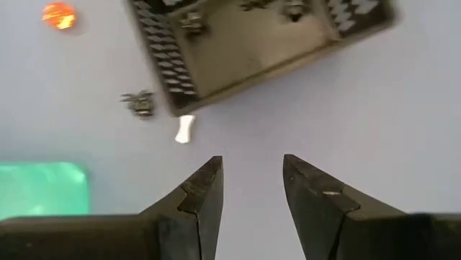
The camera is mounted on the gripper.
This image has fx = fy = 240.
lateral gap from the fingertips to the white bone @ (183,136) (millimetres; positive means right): -51
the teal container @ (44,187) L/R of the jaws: left
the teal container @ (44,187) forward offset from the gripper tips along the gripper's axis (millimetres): 96
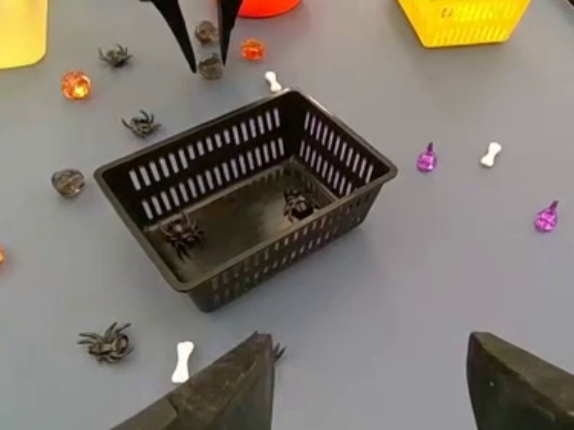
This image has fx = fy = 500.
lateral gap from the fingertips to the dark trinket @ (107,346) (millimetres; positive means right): -137
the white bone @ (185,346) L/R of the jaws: left
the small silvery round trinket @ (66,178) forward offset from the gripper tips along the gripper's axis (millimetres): 262
